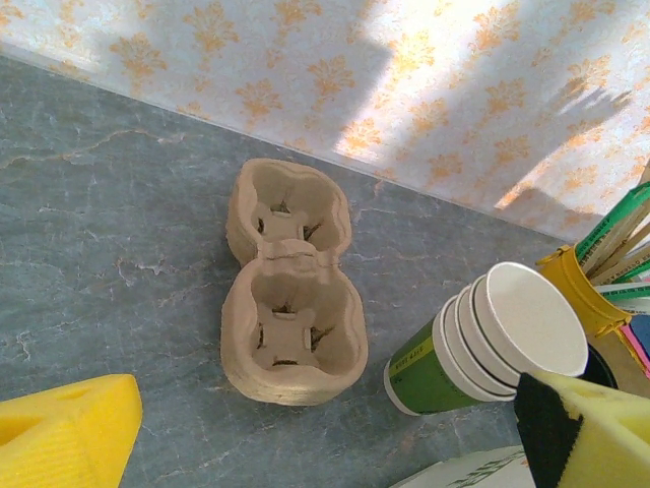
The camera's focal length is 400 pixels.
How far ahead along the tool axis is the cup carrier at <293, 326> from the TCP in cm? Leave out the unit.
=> 20
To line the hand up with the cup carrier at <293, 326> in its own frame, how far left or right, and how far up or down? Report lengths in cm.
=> 3 left; 14 down
